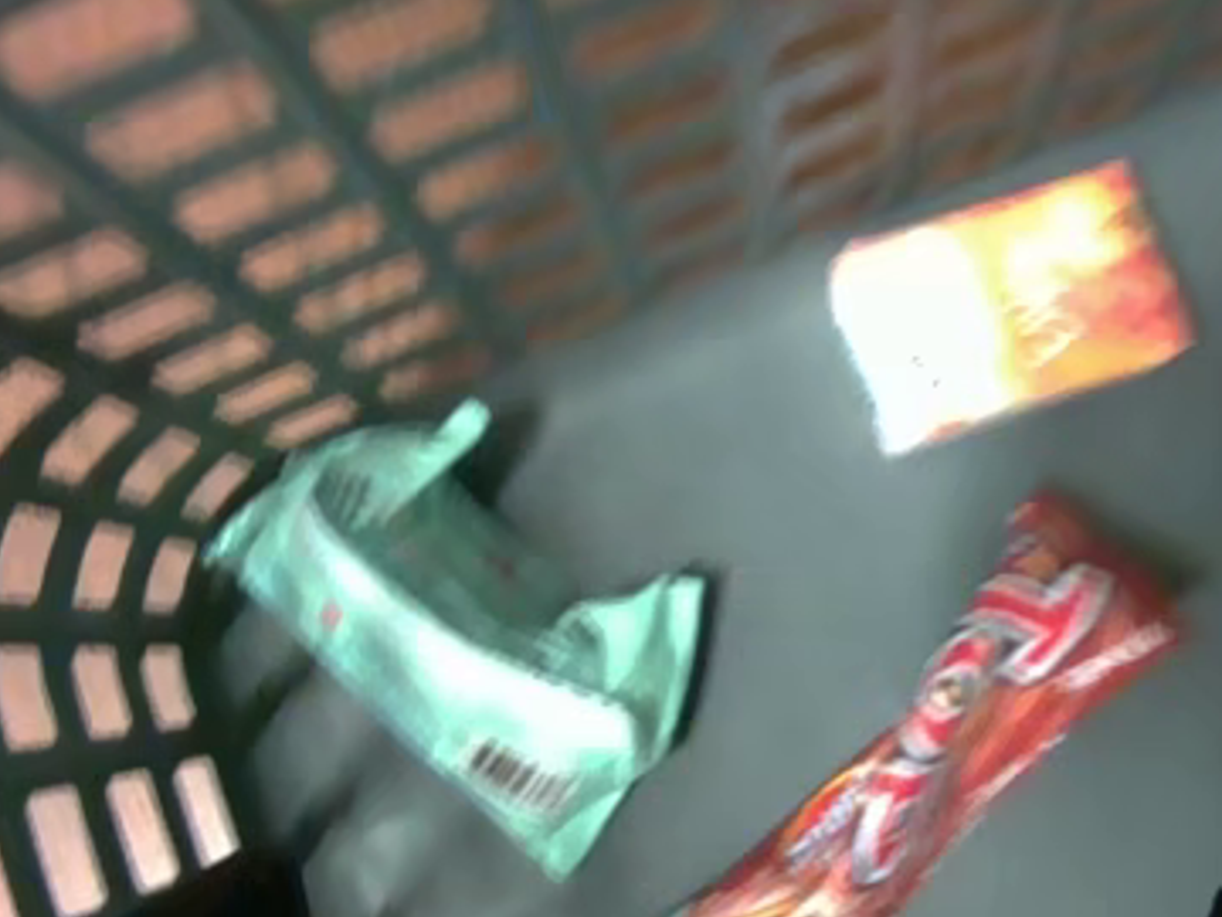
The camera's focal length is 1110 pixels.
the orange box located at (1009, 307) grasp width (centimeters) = 5.1
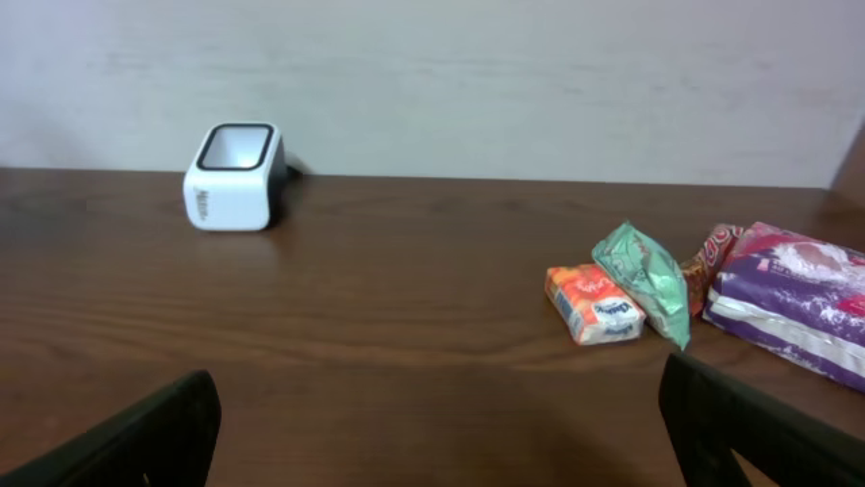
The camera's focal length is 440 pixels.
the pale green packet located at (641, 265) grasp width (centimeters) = 4.0
